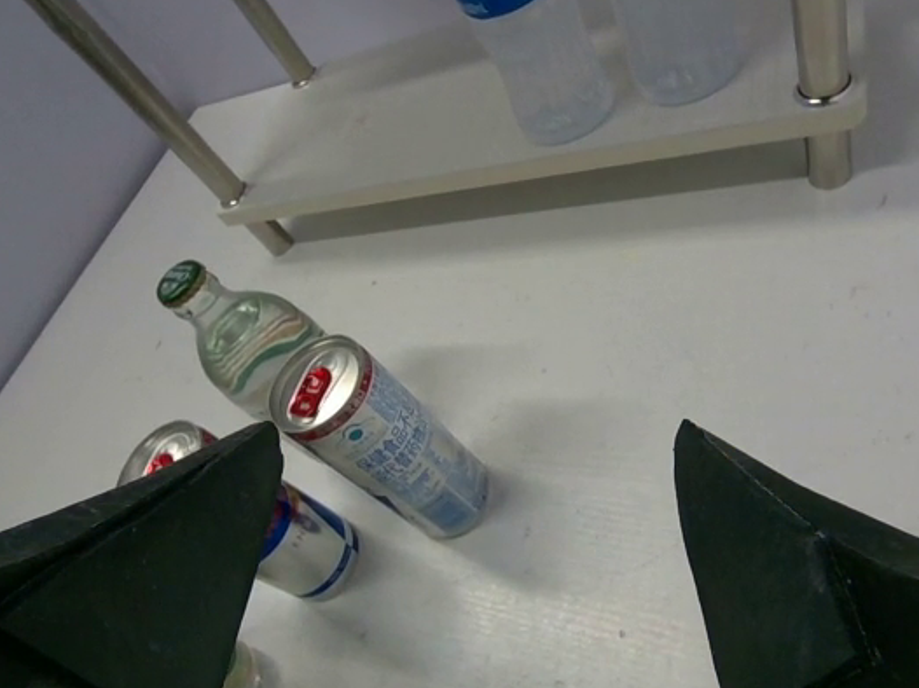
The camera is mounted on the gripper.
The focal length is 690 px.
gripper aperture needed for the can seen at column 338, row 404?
5.1 centimeters
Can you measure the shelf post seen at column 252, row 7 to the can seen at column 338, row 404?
47.6 centimeters
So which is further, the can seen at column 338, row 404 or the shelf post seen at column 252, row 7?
the shelf post
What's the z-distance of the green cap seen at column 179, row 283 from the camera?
33.9 centimeters
